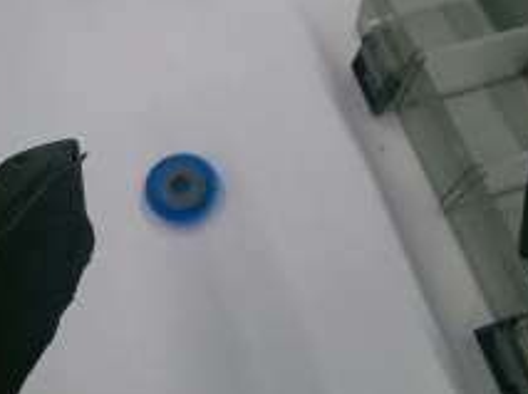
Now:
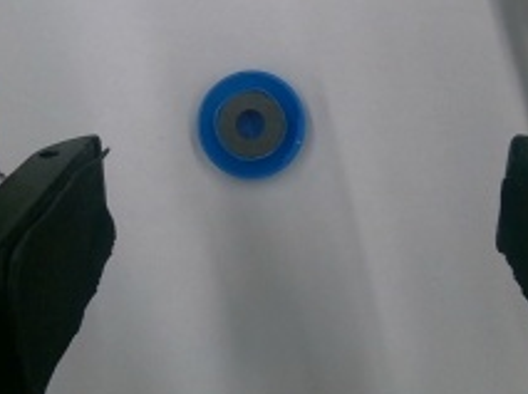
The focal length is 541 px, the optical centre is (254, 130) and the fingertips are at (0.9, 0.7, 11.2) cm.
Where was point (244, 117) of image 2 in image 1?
[176, 181]
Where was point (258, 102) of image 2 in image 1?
[186, 170]
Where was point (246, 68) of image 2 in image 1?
[178, 154]
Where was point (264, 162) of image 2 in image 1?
[190, 211]
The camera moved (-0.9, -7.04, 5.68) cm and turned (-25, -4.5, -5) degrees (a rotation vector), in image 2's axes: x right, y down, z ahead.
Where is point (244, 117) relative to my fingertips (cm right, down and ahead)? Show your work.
Match in image 1: (176, 181)
Lens distortion: small
Without the rotation = (176, 181) rotated by (25, 4.5, 5) degrees = (223, -68)
Shift in y = -68 − 117 = -185 px
Pixels from centre = -68 − 130 = -198 px
Depth = (focal length × move down − pixels from centre × move ahead) / shift = (541 × (-7.04) − (-198) × 5.68) / (-185) = (-3808.64 − (-1124.64)) / (-185) = -2684 / (-185) = 14.5 cm
Right of the camera = (x − centre x) × depth / focal length = (244 − 254) × 14.5 / 541 = -0.3 cm
Down from the camera = (y − centre y) × depth / focal length = (117 − 130) × 14.5 / 541 = -0.3 cm
Offset = (right, down, depth) − fingertips = (-0.3, -0.3, 14.5) − (0.9, 0.7, 11.2) = (-1.2, -1.0, 3.3) cm
If I closed now, would that point be between the fingertips? no
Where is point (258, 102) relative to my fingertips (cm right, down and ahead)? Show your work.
Match in image 1: (186, 170)
Lens distortion: small
Without the rotation = (186, 170) rotated by (25, 4.5, 5) degrees = (234, -79)
Shift in y = -79 − 102 = -181 px
Pixels from centre = -79 − 130 = -209 px
Depth = (focal length × move down − pixels from centre × move ahead) / shift = (541 × (-7.04) − (-209) × 5.68) / (-181) = (-3808.64 − (-1187.12)) / (-181) = -2621.52 / (-181) = 14.5 cm
Right of the camera = (x − centre x) × depth / focal length = (258 − 254) × 14.5 / 541 = 0.1 cm
Down from the camera = (y − centre y) × depth / focal length = (102 − 130) × 14.5 / 541 = -0.8 cm
Offset = (right, down, depth) − fingertips = (0.1, -0.8, 14.5) − (0.9, 0.7, 11.2) = (-0.8, -1.5, 3.3) cm
If I closed now, would that point be between the fingertips? no
